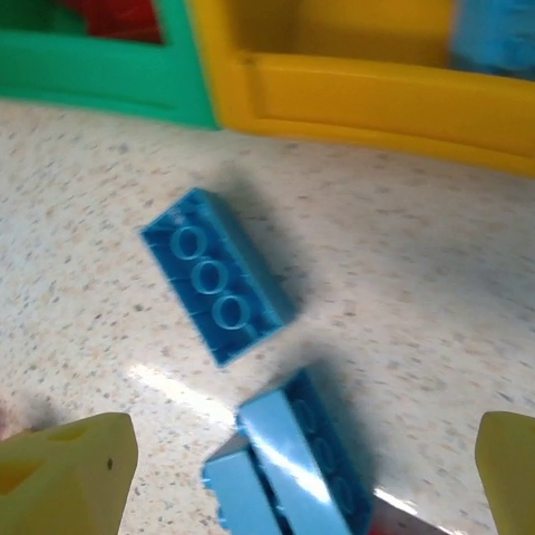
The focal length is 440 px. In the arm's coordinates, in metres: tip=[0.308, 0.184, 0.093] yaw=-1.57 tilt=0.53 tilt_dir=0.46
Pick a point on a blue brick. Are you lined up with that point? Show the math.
Blue brick: pixel (288, 426)
Where the gripper would land: (356, 360)
Offset right in the picture ≈ -0.020 m
Offset up in the picture ≈ -0.018 m
Picture right, in the arm's axes = (cos(yaw), sin(yaw)) = (cos(-1.57), sin(-1.57)) = (0.001, -1.000)
Picture up, in the arm's axes = (-sin(yaw), cos(yaw)) = (1.000, 0.001)
Move = offset right · picture right + offset up · picture up = -0.020 · (0.001, -1.000) + (-0.018) · (1.000, 0.001) = (-0.018, 0.020) m
Target = tip + move = (0.308, 0.184) + (-0.018, 0.020) = (0.290, 0.204) m
Length of the move = √((-0.018)² + 0.020²) = 0.027 m
Lined up (within 0.02 m)? 0.027 ≥ 0.02, so no
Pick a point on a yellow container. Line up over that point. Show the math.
Yellow container: pixel (352, 71)
Where the gripper would land: (356, 360)
Offset right in the picture ≈ 0.006 m
Offset up in the picture ≈ 0.094 m
Picture right, in the arm's axes = (cos(yaw), sin(yaw)) = (cos(-1.57), sin(-1.57)) = (0.001, -1.000)
Picture up, in the arm's axes = (-sin(yaw), cos(yaw)) = (1.000, 0.001)
Move = offset right · picture right + offset up · picture up = 0.006 · (0.001, -1.000) + 0.094 · (1.000, 0.001) = (0.094, -0.006) m
Target = tip + move = (0.308, 0.184) + (0.094, -0.006) = (0.402, 0.178) m
Length of the move = √(0.094² + (-0.006)²) = 0.094 m
Lined up before the move (within 0.02 m)? 0.094 ≥ 0.02, so no
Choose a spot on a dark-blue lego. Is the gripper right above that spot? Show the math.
Dark-blue lego: pixel (508, 38)
Where the gripper would land: (356, 360)
Offset right in the picture ≈ 0.051 m
Offset up in the picture ≈ 0.103 m
Picture right, in the arm's axes = (cos(yaw), sin(yaw)) = (cos(-1.57), sin(-1.57)) = (0.001, -1.000)
Picture up, in the arm's axes = (-sin(yaw), cos(yaw)) = (1.000, 0.001)
Move = offset right · picture right + offset up · picture up = 0.051 · (0.001, -1.000) + 0.103 · (1.000, 0.001) = (0.103, -0.051) m
Target = tip + move = (0.308, 0.184) + (0.103, -0.051) = (0.411, 0.133) m
Length of the move = √(0.103² + (-0.051)²) = 0.115 m
Lined up (within 0.02 m)? 0.115 ≥ 0.02, so no
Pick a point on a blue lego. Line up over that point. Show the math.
Blue lego: pixel (235, 301)
Where the gripper would land: (356, 360)
Offset right in the picture ≈ -0.044 m
Offset up in the picture ≈ 0.024 m
Picture right, in the arm's axes = (cos(yaw), sin(yaw)) = (cos(-1.57), sin(-1.57)) = (0.001, -1.000)
Picture up, in the arm's axes = (-sin(yaw), cos(yaw)) = (1.000, 0.001)
Move = offset right · picture right + offset up · picture up = -0.044 · (0.001, -1.000) + 0.024 · (1.000, 0.001) = (0.024, 0.044) m
Target = tip + move = (0.308, 0.184) + (0.024, 0.044) = (0.332, 0.228) m
Length of the move = √(0.024² + 0.044²) = 0.050 m
Lined up before the move (within 0.02 m)? 0.050 ≥ 0.02, so no
